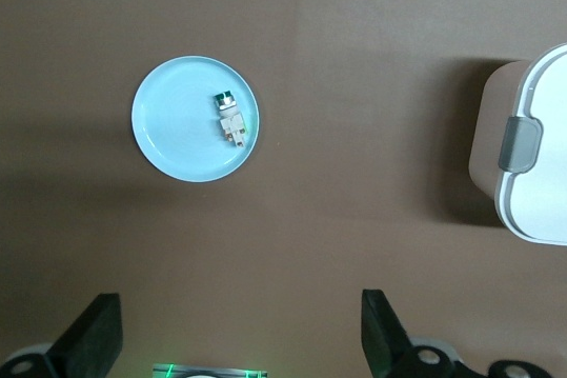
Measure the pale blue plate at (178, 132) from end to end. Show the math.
Real size ≈ 18.4 cm
Opposite edges: (132, 118), (258, 118)
Size in pixels = 258 - 132 = 126 px
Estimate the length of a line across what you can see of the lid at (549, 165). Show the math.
Real size ≈ 22.3 cm
Opposite edges: (549, 53), (549, 242)
Size in pixels = 242 - 53 = 189 px
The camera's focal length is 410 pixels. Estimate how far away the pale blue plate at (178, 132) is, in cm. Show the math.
Depth = focal length × real size / size in pixels = 410 × 18.4 / 126 = 59.9 cm
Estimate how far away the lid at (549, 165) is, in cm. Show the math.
Depth = focal length × real size / size in pixels = 410 × 22.3 / 189 = 48.4 cm
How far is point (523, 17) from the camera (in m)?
0.57
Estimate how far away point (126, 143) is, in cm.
61.3
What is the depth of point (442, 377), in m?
0.10
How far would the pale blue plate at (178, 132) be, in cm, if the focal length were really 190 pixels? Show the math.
Depth = focal length × real size / size in pixels = 190 × 18.4 / 126 = 27.7 cm
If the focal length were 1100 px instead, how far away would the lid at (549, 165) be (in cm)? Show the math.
Depth = focal length × real size / size in pixels = 1100 × 22.3 / 189 = 129.8 cm
